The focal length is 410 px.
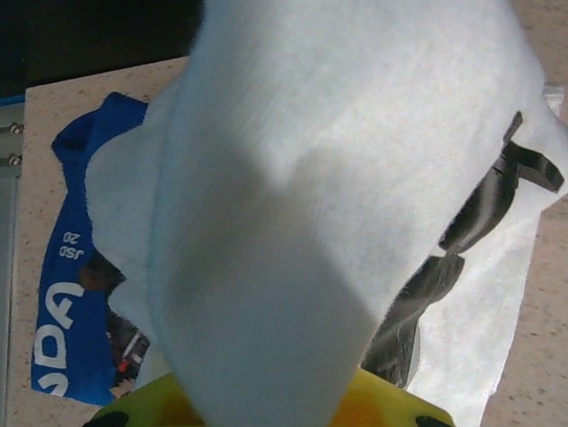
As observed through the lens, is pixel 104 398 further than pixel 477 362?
Yes

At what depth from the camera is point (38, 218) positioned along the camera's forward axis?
0.318 meters

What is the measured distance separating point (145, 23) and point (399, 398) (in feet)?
0.954

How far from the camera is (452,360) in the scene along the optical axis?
22.1cm

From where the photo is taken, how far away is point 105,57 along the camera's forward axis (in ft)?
1.021

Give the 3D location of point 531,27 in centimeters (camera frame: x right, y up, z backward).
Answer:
(16.0, 12.0, -27.0)

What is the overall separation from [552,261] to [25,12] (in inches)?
14.46

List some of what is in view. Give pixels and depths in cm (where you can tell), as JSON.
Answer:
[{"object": "blue t-shirt", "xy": [77, 315], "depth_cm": 26.3}, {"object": "white t-shirt", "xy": [349, 178]}]

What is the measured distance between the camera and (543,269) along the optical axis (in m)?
0.246

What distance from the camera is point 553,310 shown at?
0.793 ft

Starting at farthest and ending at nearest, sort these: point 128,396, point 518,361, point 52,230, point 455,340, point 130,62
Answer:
point 130,62 → point 52,230 → point 518,361 → point 455,340 → point 128,396

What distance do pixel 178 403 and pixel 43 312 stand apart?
25.4 cm

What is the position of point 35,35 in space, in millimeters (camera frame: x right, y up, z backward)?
(-178, 128, -283)

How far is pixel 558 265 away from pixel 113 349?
0.898 ft

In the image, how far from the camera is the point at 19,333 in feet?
1.007

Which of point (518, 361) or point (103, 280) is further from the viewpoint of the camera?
point (103, 280)

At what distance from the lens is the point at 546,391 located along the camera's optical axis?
0.236 m

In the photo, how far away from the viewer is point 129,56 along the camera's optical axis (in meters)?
0.312
